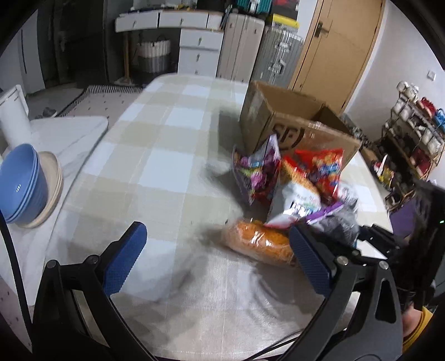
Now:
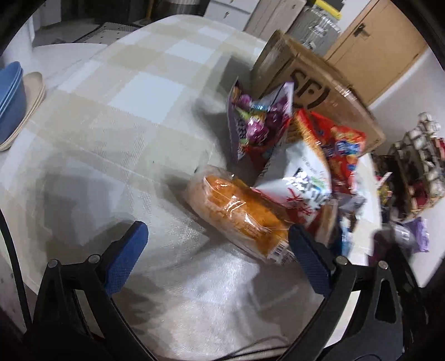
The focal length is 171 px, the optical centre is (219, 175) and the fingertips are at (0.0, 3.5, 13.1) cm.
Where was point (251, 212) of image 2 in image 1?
[269, 238]
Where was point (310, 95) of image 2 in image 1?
[291, 138]
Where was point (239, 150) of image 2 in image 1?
[249, 199]
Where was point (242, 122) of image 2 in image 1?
[246, 178]
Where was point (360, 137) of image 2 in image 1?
[337, 155]
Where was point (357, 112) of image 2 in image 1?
[330, 135]
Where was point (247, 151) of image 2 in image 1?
[255, 197]
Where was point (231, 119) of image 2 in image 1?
[238, 178]
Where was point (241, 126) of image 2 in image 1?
[246, 181]
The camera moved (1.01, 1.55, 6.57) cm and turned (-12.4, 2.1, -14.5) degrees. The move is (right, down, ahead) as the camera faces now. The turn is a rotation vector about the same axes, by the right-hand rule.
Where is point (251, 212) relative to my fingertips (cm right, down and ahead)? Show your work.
In image 1: (269, 238)
Lens distortion: small
Corrected for the turn = (269, 238) rotated by (12.4, -2.1, 14.5) degrees = (248, 207)
Disparity in y = 207 − 212 = -5 px, too small to triangulate
Estimated depth ≈ 12.6 cm
Right of the camera ≈ 2.5 cm
Down from the camera ≈ 2.8 cm
From the fingertips = (right, down, depth) − fingertips = (2.5, 2.8, 12.6) − (0.0, 3.5, 13.1) = (2.5, -0.7, -0.5) cm
Between the fingers? maybe
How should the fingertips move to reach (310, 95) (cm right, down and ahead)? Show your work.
In image 1: (291, 138)
Lens distortion: too large to triangulate
Estimated depth ≈ 16.8 cm
Right of the camera ≈ 11.0 cm
Down from the camera ≈ -9.7 cm
From the fingertips = (right, down, depth) − fingertips = (11.0, -9.7, 16.8) − (0.0, 3.5, 13.1) = (11.0, -13.2, 3.7) cm
Between the fingers? no
